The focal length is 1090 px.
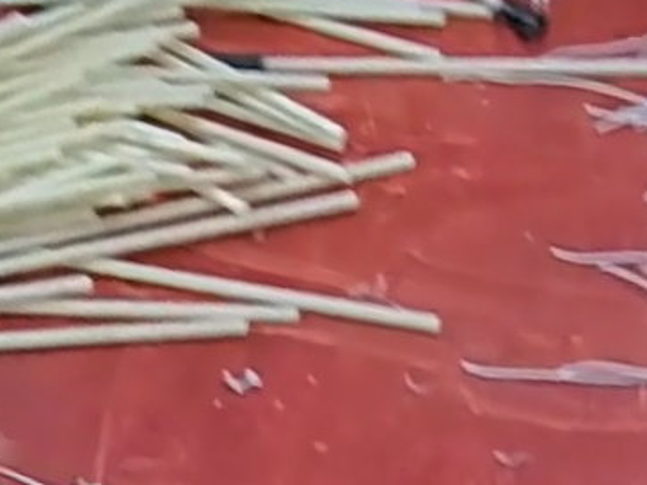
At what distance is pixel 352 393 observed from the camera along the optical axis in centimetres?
39.3

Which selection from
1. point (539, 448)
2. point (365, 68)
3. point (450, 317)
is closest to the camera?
point (539, 448)

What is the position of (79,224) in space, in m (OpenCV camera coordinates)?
(-0.095, -0.007, 0.434)

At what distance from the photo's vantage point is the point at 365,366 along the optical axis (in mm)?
399

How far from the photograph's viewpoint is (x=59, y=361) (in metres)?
0.418

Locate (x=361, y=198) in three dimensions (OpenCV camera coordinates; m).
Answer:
(0.016, -0.018, 0.447)

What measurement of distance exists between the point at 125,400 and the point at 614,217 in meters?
0.200

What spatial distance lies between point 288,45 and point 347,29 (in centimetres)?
2.8

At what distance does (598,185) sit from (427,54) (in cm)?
10.4

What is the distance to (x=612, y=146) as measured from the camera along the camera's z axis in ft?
1.473

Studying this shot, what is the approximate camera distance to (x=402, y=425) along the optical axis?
15.08 inches

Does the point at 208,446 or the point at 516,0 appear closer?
the point at 208,446

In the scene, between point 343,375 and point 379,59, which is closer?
point 343,375

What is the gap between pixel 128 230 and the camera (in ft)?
1.434

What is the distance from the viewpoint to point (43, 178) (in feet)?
1.439

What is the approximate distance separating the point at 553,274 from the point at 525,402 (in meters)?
0.058

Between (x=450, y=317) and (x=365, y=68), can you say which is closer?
(x=450, y=317)

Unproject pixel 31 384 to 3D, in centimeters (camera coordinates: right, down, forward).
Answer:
(-10.7, 5.2, 41.1)

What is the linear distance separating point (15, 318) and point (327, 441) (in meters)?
0.132

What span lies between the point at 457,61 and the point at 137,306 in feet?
0.589

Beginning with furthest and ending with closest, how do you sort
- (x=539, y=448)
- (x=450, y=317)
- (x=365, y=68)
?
(x=365, y=68), (x=450, y=317), (x=539, y=448)

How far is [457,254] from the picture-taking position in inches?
16.76

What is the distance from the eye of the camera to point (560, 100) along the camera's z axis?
46.7cm
